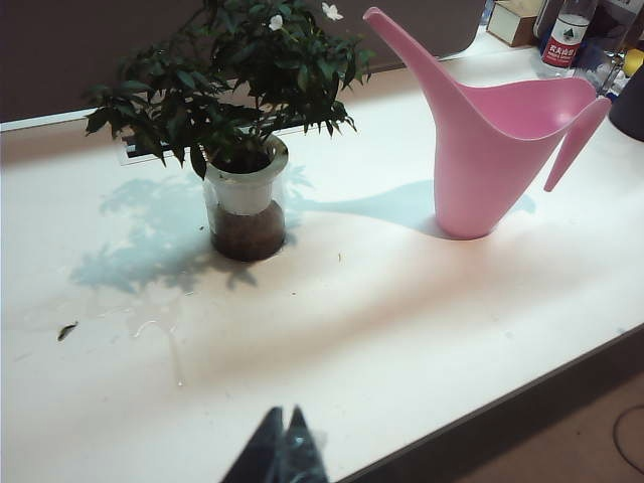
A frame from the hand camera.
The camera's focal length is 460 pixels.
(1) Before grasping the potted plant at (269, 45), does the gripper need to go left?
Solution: Yes
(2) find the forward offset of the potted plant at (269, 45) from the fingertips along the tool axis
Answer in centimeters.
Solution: Around 39.6 cm
